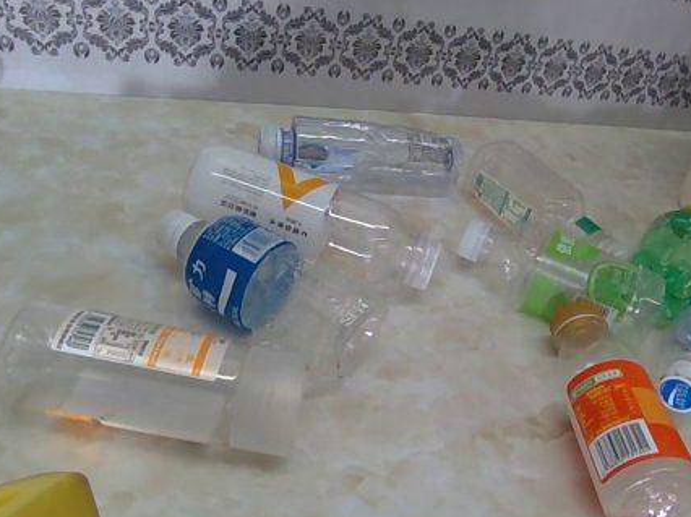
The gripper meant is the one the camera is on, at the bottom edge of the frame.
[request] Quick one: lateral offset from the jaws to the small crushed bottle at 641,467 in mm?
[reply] 127 millimeters to the right
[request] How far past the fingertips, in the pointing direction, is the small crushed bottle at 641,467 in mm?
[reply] Roughly 202 millimeters
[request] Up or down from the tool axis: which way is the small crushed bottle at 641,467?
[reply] Down
